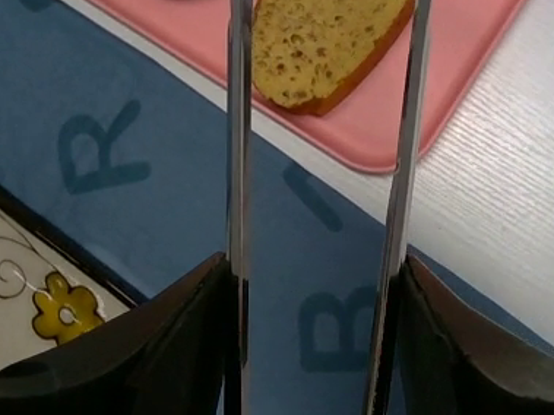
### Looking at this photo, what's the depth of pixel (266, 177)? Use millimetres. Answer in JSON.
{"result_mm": 313}

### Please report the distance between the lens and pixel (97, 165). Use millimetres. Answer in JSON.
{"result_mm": 343}

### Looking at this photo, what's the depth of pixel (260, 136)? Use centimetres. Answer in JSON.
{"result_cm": 31.4}

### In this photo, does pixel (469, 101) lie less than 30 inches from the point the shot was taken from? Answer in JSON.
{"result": true}

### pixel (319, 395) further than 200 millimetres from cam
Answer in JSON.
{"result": true}

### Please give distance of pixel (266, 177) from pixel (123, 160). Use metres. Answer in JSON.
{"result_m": 0.086}

